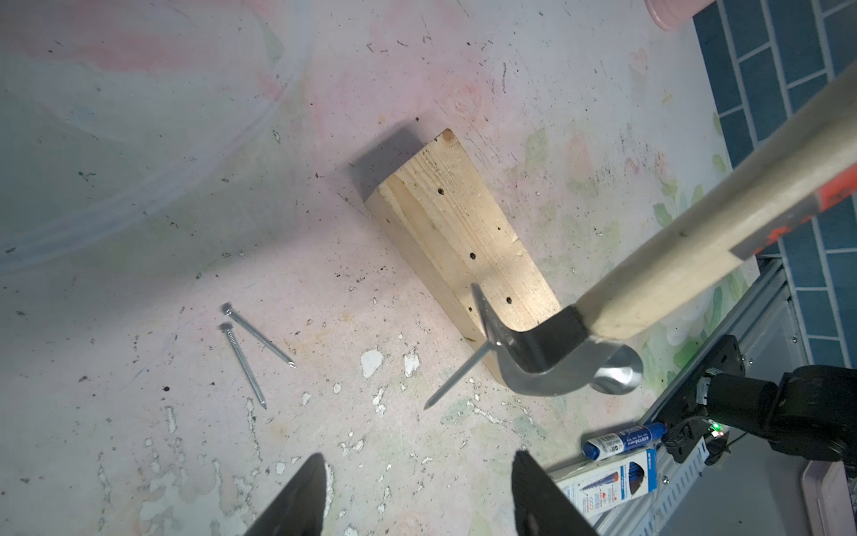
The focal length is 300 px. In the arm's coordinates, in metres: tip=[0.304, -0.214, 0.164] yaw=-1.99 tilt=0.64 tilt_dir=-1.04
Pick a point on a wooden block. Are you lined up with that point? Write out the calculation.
Wooden block: at (433, 205)
Going straight down, the gripper lands at: (341, 364)
Error right in the picture ≈ 0.059 m
Error up in the picture ≈ 0.113 m
Picture right, in the arm's axes = (cos(yaw), sin(yaw)) = (cos(-1.99), sin(-1.99)) = (-0.407, -0.913)
Picture up, in the arm's axes = (-sin(yaw), cos(yaw)) = (0.913, -0.407)
Move = error right · picture right + error up · picture up = 0.059 · (-0.407, -0.913) + 0.113 · (0.913, -0.407) = (0.079, -0.100) m
New position = tip + move = (0.304, -0.214) + (0.079, -0.100) = (0.383, -0.314) m
Length of the move = √(0.079² + (-0.100)²) = 0.127 m
Lined up (within 0.02 m)? 0.127 ≥ 0.02, so no
